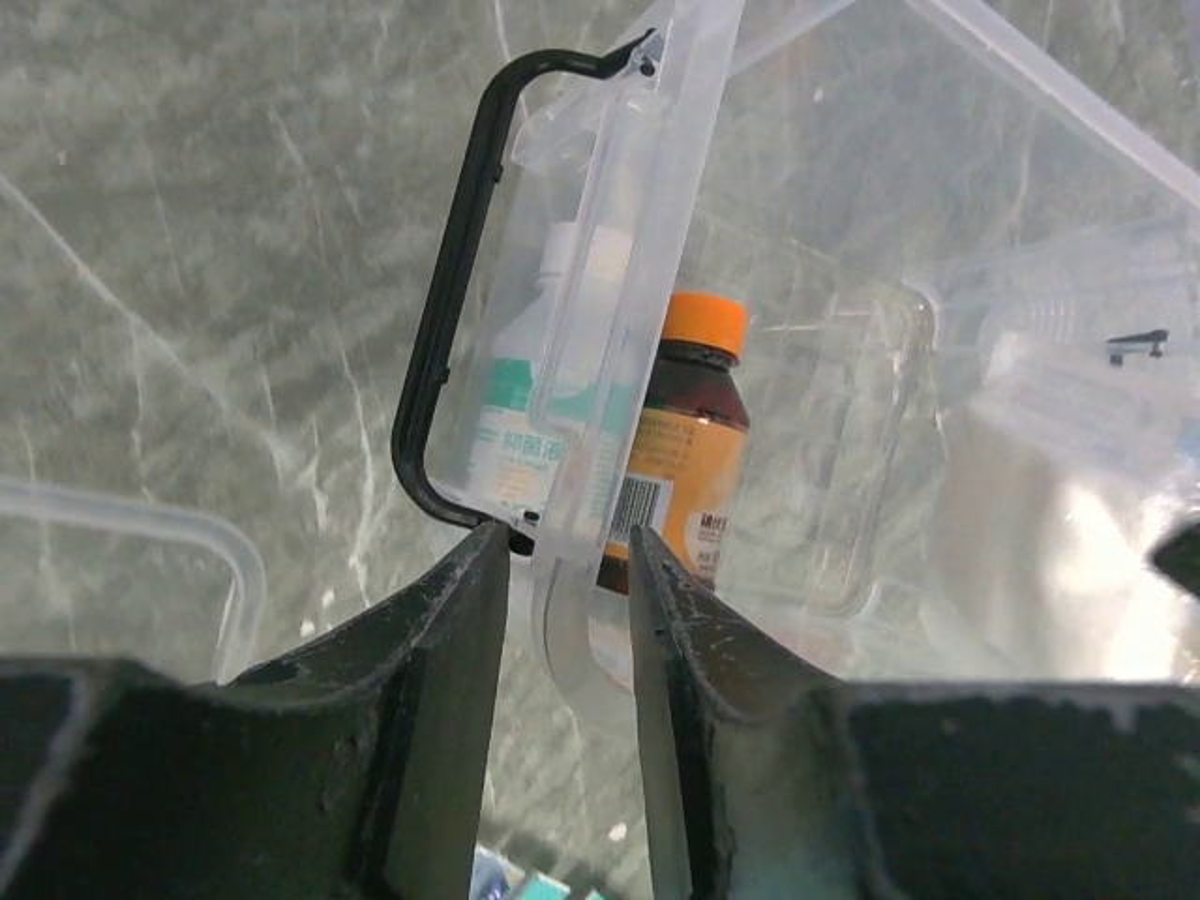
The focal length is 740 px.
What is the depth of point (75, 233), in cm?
18.9
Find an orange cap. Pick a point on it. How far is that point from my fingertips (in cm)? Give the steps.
Where the fingertips would meet: at (604, 547), depth ≈ 14.9 cm
Orange cap: at (709, 319), depth ≈ 23.3 cm
Ahead = object depth - fingertip depth = 23.3 - 14.9 = 8.4 cm
Right of the fingertips ≈ 3.4 cm
Down from the fingertips ≈ -6.2 cm
Distance = sqrt(ahead^2 + right^2 + down^2) = sqrt(8.4^2 + 3.4^2 + (-6.2)^2) = 11.0 cm
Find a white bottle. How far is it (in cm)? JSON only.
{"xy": [518, 347], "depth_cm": 21.6}
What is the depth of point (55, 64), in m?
0.184
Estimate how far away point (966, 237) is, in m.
0.334
